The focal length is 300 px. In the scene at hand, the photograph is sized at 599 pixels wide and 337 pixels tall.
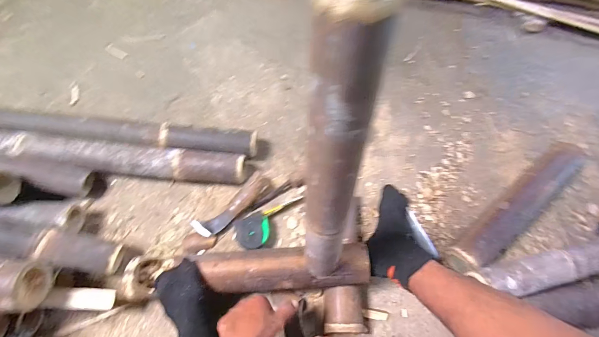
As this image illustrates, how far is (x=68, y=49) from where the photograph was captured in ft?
3.01

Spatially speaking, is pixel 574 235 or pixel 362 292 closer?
pixel 362 292

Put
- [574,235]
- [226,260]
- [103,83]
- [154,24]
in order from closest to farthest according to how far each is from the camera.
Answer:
[226,260] → [574,235] → [103,83] → [154,24]

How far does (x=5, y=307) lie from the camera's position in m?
0.50

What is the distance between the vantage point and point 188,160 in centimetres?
70.3

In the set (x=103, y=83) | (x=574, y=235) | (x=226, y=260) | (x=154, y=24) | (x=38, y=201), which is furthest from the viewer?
(x=154, y=24)

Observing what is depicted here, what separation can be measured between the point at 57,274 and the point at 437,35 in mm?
1249

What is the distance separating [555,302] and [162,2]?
4.575ft

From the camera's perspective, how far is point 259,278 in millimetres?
578

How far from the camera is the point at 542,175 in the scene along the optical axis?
2.577ft

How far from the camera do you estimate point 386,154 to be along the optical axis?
31.89 inches

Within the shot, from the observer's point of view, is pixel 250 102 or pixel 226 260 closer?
pixel 226 260

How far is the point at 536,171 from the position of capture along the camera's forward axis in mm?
798

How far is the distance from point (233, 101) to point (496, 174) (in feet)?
2.51

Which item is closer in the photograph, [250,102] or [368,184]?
[368,184]

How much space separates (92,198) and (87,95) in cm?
31.5

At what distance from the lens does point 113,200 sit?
0.72 meters

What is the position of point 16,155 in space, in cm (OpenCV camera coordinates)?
(-64.6, -3.0, 67.9)

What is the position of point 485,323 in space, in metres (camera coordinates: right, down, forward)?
(0.272, 0.227, 0.435)

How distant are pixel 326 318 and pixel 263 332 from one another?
226mm

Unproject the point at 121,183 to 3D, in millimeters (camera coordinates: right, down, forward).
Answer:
(-441, 37, 736)

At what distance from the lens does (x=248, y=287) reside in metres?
0.58

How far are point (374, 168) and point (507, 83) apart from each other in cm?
57.9
